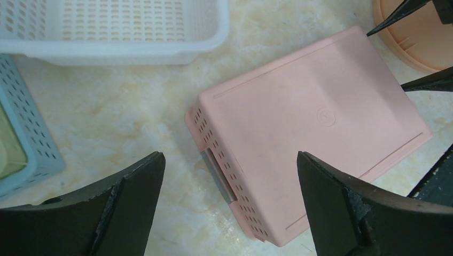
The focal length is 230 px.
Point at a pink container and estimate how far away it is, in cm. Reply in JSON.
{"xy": [321, 103], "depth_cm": 28.6}
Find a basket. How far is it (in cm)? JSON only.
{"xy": [67, 32], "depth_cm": 33.0}
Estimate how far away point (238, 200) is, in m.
0.305
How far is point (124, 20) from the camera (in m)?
0.351
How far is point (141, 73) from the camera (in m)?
0.339
